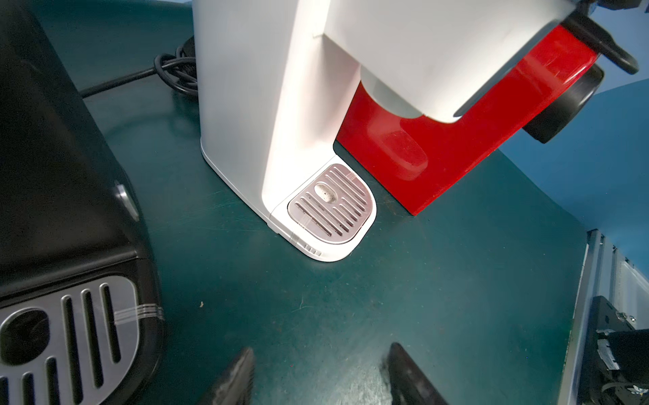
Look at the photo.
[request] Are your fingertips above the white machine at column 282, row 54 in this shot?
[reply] no
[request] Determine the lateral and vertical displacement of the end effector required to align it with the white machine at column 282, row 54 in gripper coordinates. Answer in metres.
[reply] left by 0.021 metres, then up by 0.102 metres
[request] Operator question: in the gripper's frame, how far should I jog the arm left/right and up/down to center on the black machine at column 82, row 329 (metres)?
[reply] left by 0.141 metres, then down by 0.032 metres
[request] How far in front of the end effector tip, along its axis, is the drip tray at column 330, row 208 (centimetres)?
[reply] roughly 14.0 centimetres
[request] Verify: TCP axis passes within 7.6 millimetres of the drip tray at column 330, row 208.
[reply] no
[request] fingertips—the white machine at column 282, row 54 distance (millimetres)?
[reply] roughly 132 millimetres
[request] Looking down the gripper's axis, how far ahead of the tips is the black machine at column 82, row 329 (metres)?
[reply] roughly 0.026 metres
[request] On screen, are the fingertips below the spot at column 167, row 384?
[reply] no
